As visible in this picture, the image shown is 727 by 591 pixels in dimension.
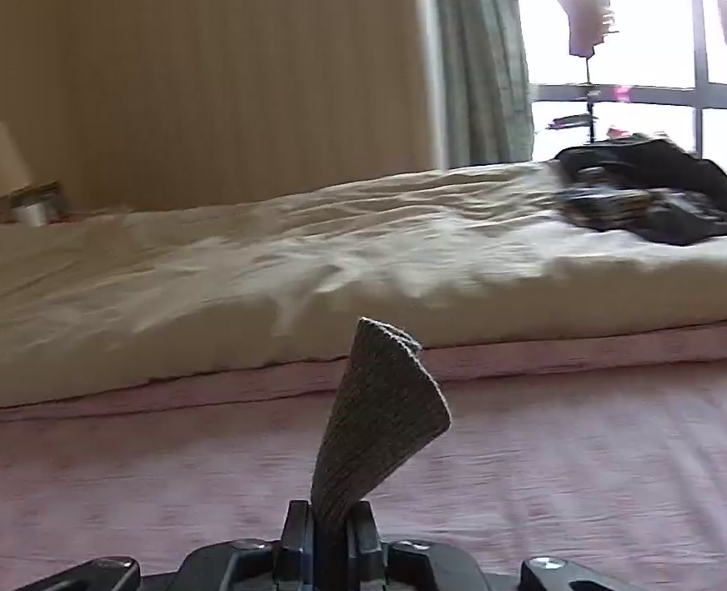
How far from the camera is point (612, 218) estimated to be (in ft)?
3.008

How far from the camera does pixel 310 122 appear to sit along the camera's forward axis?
81.09 inches

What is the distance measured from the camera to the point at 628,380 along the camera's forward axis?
63.2 centimetres

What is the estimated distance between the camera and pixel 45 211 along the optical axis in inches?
72.75

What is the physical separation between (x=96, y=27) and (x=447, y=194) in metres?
1.762

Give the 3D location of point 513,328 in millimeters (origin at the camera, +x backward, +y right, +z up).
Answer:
(-682, 167, -35)

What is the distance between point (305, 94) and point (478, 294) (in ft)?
5.030

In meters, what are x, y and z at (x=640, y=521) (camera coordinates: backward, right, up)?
(-0.429, 0.220, -0.170)

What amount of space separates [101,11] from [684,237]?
2.208 metres

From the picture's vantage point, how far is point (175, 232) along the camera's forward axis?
1.119 m

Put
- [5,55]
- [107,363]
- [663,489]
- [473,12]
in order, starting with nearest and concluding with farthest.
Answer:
1. [663,489]
2. [107,363]
3. [5,55]
4. [473,12]

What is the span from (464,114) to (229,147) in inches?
33.45

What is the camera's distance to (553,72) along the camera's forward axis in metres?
2.277

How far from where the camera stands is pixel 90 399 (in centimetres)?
69.6

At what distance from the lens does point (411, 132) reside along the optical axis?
6.498 ft

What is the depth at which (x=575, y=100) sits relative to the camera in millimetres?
2291

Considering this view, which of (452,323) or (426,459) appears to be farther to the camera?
(452,323)

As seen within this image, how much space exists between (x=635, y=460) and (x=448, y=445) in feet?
0.577

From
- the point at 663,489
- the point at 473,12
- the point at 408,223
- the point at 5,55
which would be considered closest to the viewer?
the point at 663,489

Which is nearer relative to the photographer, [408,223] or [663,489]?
[663,489]

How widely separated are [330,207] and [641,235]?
539 millimetres

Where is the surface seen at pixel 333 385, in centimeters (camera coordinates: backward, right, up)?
(-68.2, -3.3, -9.9)

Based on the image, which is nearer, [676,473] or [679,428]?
[676,473]
